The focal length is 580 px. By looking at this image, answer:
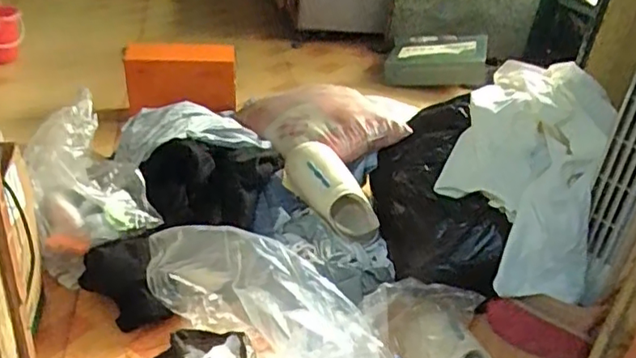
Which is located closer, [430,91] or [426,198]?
[426,198]

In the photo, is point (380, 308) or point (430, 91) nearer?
point (380, 308)

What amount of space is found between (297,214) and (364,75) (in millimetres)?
871

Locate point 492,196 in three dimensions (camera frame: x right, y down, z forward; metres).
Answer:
(0.345, 0.034, 1.157)

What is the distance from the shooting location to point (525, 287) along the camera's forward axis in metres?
1.129

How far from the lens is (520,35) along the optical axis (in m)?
2.313

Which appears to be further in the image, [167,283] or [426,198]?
[426,198]

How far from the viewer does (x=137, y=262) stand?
44.95 inches

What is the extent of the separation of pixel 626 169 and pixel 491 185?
26.3 cm

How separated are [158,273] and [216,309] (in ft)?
0.415

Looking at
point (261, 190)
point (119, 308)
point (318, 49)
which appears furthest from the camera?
point (318, 49)

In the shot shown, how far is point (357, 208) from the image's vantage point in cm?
124.2

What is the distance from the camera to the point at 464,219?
115.8 centimetres

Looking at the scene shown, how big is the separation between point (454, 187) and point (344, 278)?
0.984 ft

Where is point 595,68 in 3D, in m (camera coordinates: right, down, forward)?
(0.602, -0.240, 1.267)

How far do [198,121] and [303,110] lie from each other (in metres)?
0.268

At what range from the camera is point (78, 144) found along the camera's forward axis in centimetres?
107.9

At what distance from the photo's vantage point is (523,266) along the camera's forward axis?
1119 mm

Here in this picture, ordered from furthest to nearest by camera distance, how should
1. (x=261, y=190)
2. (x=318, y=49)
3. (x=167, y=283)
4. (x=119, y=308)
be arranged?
(x=318, y=49) > (x=261, y=190) > (x=119, y=308) > (x=167, y=283)

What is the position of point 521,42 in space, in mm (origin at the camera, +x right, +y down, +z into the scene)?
(810, -543, 2325)

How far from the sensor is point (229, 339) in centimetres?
99.5

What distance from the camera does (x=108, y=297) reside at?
1133 millimetres

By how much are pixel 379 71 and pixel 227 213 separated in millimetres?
974
